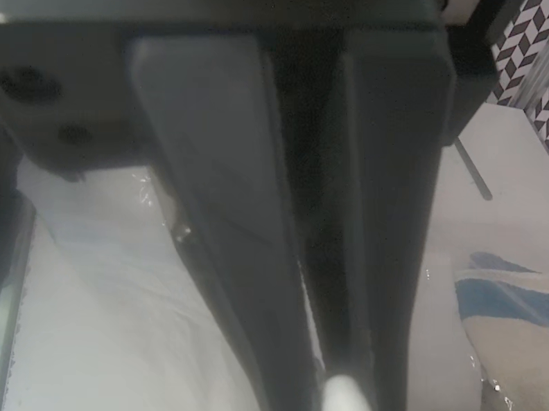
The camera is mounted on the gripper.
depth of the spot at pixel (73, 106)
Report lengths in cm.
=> About 8.0 centimetres.
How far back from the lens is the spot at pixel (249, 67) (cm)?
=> About 7.4 centimetres.
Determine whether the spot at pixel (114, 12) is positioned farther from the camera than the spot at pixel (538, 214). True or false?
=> False.
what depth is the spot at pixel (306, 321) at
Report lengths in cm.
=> About 7.7 centimetres.
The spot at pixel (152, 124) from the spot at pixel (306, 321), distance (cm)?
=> About 3.7 centimetres.
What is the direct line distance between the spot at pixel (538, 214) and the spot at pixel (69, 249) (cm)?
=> About 62.1 centimetres.
